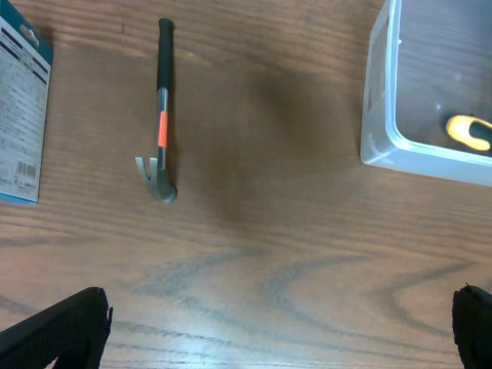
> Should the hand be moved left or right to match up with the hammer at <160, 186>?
Easy: left.
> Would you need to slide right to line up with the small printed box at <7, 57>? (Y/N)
N
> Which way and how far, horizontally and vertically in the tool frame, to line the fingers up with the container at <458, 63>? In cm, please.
The alignment correction needed for the container at <458, 63> in gripper coordinates is 19.4 centimeters to the right and 3.1 centimeters up.
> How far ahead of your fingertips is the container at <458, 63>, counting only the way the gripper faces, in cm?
The container at <458, 63> is 33.7 centimeters ahead.
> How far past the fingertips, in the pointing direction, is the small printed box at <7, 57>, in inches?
7.8 inches or so.
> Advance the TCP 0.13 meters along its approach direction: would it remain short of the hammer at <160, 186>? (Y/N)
Y
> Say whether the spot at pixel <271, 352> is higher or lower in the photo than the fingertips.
The spot at pixel <271, 352> is lower in the photo.
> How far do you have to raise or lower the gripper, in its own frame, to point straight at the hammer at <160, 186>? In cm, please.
The gripper's vertical error to the hammer at <160, 186>, expressed in its own frame, is 5.9 centimeters down.
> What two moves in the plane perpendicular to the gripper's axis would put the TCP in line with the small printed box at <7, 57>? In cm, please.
Move the gripper 21.7 centimeters to the left and 4.9 centimeters up.
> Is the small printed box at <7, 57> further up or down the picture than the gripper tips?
In the picture, the small printed box at <7, 57> appears further up.
